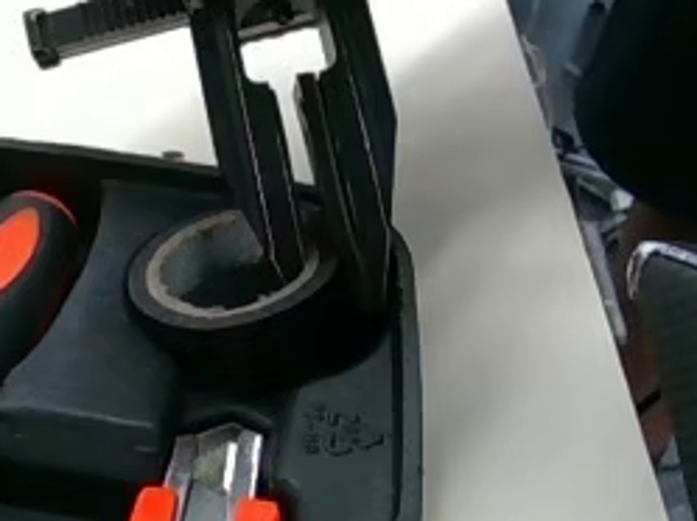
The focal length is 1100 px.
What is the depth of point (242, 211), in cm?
23.6
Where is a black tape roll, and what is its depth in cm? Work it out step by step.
Pixel: (205, 295)
Endpoints: (168, 350), (328, 252)
Size in the image = sqrt((328 - 168)^2 + (350 - 252)^2) = 188 px
Real size: about 3.9 cm
Depth = focal length * real size / size in the image = 1100 * 3.9 / 188 = 22.8 cm
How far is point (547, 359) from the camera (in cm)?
28.1
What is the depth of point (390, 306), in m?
0.23
